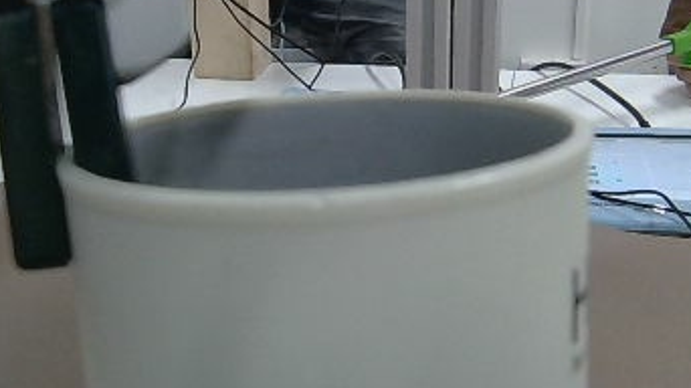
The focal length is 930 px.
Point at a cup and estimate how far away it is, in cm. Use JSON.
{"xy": [330, 285], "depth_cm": 13.2}
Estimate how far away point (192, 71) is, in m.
1.379
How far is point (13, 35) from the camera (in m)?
0.152
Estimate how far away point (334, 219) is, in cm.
13.0
